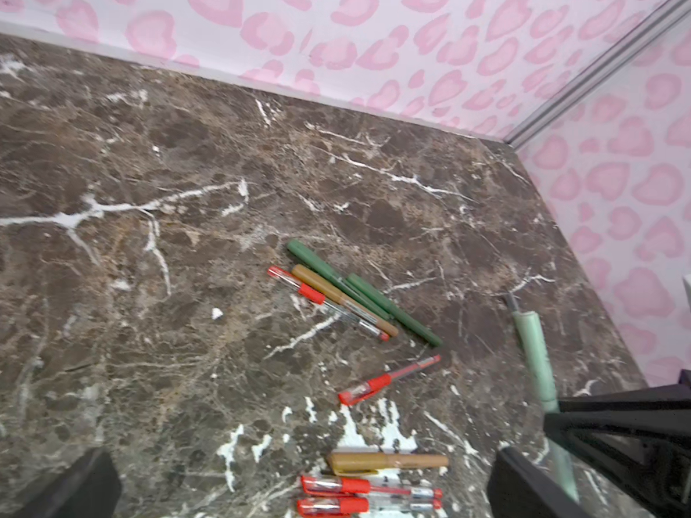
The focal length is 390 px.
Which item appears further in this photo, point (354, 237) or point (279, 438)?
point (354, 237)

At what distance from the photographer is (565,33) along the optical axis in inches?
27.57

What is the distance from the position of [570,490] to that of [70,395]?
0.411 meters

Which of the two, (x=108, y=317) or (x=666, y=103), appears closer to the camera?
(x=108, y=317)

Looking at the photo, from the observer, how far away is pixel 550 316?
2.183 ft

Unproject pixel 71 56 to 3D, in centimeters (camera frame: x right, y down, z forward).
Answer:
(-28.5, -19.7, 36.7)

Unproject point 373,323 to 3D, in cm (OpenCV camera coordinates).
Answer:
(2.7, 6.6, 43.7)

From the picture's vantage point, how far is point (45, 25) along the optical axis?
1.204ft

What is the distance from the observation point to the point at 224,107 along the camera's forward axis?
0.459 metres

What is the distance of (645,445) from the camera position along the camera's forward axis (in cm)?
28.2

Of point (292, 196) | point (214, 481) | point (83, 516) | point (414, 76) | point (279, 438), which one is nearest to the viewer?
point (83, 516)

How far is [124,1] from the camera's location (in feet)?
1.279

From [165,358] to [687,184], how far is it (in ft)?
2.838

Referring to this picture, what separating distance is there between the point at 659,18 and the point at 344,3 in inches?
23.13

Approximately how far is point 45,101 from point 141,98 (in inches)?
3.59

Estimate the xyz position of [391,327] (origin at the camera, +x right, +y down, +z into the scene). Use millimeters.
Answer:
(47, 70, 444)

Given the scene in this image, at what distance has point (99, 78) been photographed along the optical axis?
37.6 centimetres

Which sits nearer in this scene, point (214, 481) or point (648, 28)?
point (214, 481)

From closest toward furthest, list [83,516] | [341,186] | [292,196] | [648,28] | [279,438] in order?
[83,516] < [279,438] < [292,196] < [341,186] < [648,28]

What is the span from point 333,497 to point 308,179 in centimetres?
32.3

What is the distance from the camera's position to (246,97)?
19.28 inches

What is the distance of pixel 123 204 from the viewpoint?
0.332m

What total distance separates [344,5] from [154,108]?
275 millimetres
